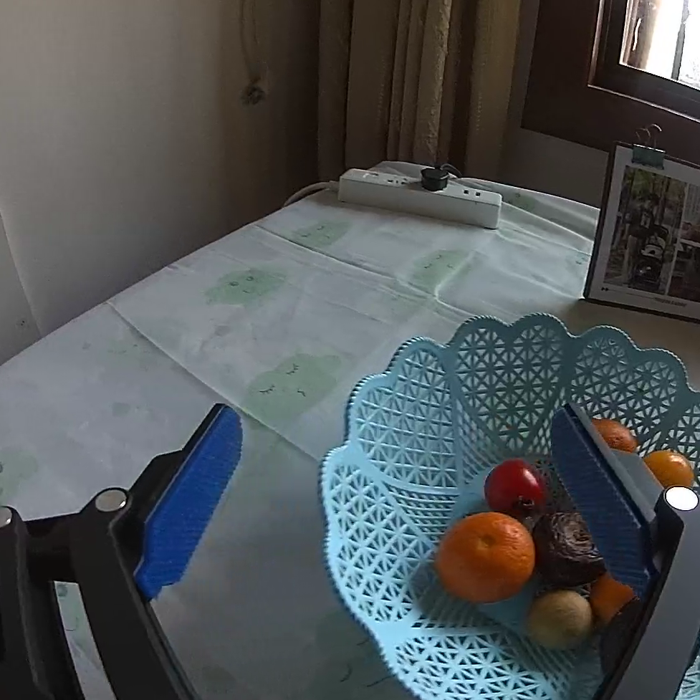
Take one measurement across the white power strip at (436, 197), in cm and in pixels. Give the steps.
True size ≈ 18.4 cm
Edge pixels: (339, 179), (499, 209)
Size in the image = sqrt((499 - 339)^2 + (209 - 179)^2) = 163 px
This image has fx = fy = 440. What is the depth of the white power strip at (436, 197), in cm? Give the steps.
Distance = focal length * true size / size in the image = 440 * 18.4 / 163 = 49.7 cm
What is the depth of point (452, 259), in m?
0.399
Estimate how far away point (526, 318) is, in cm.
23.6
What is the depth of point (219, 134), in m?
0.664
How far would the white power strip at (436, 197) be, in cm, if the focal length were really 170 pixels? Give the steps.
Distance = focal length * true size / size in the image = 170 * 18.4 / 163 = 19.2 cm
